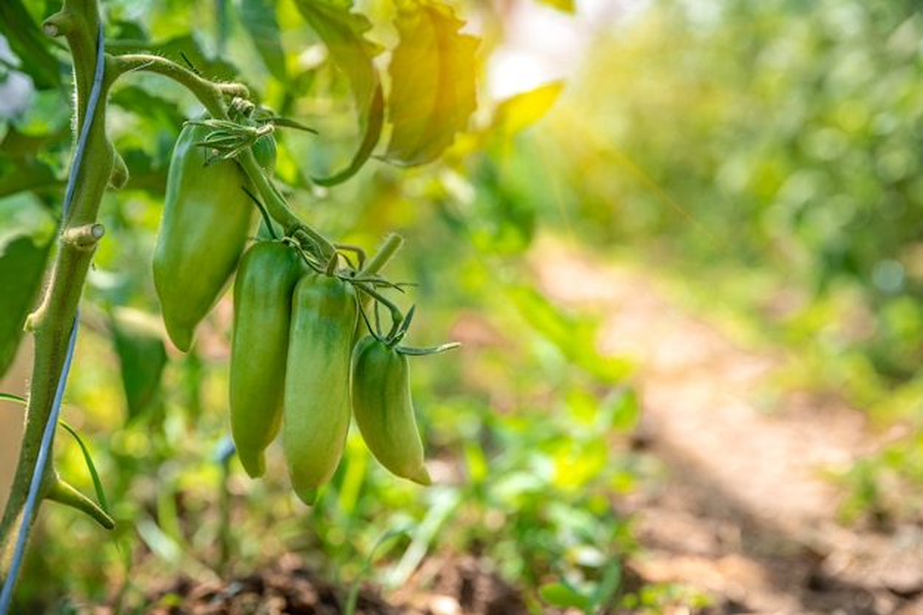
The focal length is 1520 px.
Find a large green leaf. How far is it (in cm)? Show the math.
Position in the image: (139, 357)
Endpoints: (131, 308), (143, 410)
Span in pixels = √((143 - 131)² + (410 - 308)²) = 103 px
True span ≈ 5.5 cm
Distance = focal length × true span / span in pixels = 1520 × 5.5 / 103 = 81.2 cm
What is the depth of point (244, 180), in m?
0.596
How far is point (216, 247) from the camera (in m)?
0.590
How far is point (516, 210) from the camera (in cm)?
109.2
